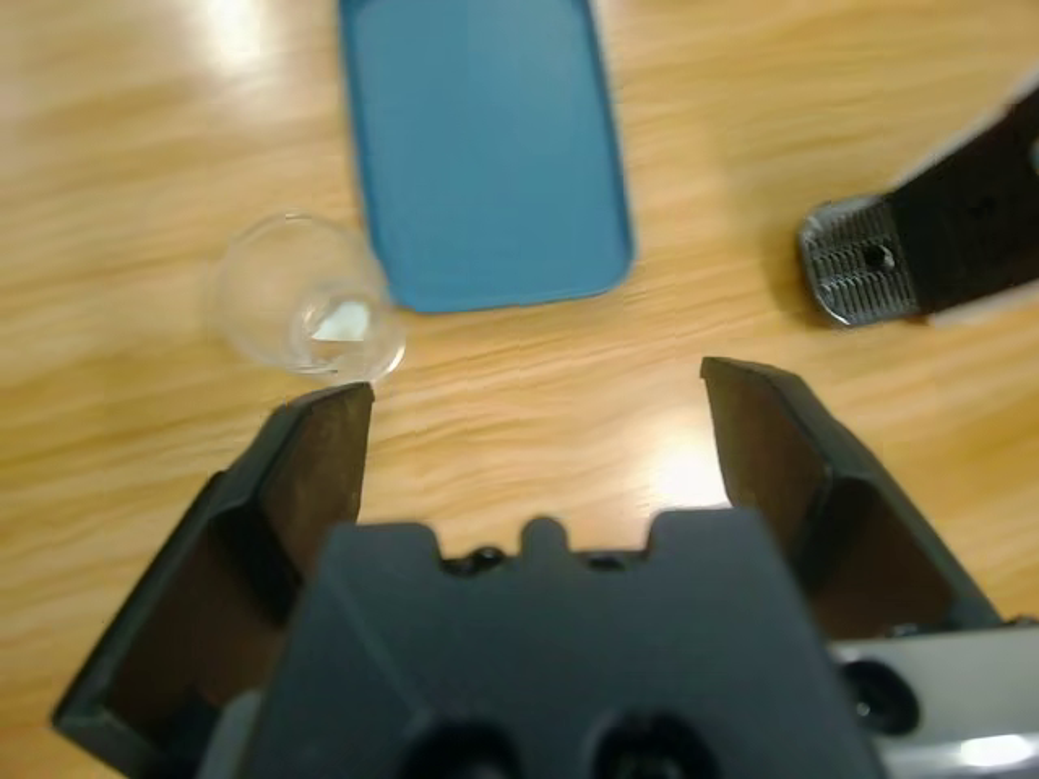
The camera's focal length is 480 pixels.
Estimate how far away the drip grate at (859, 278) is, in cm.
32.4
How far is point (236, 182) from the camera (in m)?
0.30
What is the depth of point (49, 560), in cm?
27.2
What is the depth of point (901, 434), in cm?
33.9
